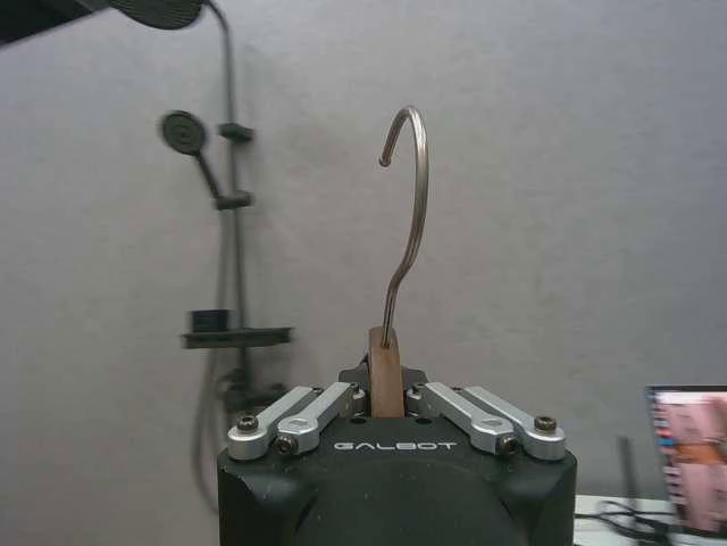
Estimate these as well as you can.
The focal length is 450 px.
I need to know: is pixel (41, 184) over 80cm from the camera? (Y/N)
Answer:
Y
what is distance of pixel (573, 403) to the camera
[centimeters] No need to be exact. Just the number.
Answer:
95
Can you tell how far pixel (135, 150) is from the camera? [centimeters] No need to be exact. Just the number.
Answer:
138
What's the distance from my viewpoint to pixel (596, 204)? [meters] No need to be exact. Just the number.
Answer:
0.95
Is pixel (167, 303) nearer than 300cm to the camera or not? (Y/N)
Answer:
Y
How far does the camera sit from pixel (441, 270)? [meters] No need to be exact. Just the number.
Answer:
1.06
